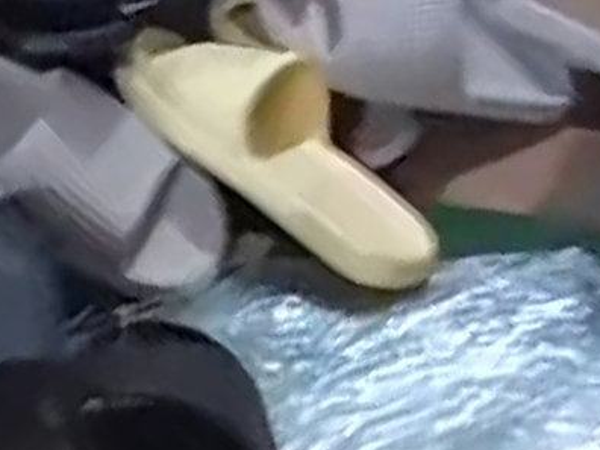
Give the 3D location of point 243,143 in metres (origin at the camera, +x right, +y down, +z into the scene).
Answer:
(-0.036, -0.052, 0.754)

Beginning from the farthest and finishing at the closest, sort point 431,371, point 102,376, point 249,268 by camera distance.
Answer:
point 249,268 > point 431,371 > point 102,376

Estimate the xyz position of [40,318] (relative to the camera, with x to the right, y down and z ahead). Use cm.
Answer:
(-12.3, 4.5, 56.0)

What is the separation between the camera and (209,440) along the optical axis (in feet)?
1.904

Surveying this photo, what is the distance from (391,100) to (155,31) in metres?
0.178

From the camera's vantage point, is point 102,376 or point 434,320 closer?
point 102,376

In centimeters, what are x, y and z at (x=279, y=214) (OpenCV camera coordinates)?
(-1.3, -0.7, 73.5)

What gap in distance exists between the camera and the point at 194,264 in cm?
75.4

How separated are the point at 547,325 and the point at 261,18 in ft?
0.979

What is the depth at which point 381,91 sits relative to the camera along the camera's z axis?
0.867 metres

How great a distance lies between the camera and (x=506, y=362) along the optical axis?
0.682 meters

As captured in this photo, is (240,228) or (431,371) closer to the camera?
(431,371)

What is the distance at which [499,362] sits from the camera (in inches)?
26.95

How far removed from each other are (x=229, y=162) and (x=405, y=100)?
17.9 cm

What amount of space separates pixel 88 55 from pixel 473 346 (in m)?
0.292

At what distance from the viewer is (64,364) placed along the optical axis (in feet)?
1.780

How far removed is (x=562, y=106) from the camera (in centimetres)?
93.0

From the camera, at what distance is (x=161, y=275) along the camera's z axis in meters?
0.747

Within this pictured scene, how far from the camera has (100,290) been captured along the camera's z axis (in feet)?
2.392

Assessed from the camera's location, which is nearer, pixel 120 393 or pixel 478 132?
pixel 120 393

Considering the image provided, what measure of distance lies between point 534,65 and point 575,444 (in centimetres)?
38.8

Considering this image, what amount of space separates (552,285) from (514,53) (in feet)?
0.851

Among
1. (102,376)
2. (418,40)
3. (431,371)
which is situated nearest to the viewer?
(102,376)
